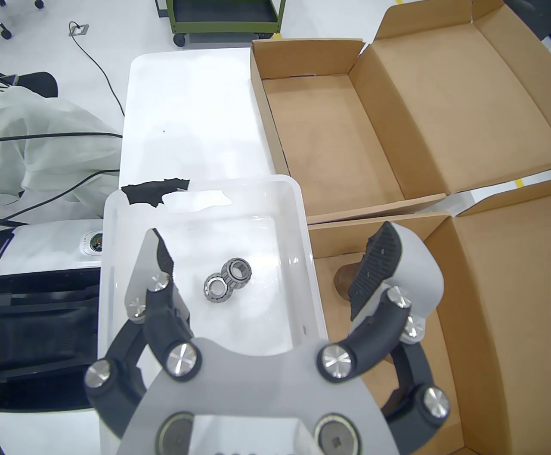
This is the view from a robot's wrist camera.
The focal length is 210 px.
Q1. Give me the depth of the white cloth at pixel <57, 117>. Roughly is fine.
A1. Looks like 36 cm.

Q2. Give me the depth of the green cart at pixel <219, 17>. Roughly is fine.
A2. Looks like 110 cm.

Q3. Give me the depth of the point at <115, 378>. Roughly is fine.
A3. Looks like 6 cm.

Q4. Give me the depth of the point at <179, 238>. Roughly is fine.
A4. Looks like 28 cm.

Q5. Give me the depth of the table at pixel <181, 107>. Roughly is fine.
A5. Looks like 35 cm.

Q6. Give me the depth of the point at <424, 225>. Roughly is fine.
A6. Looks like 26 cm.

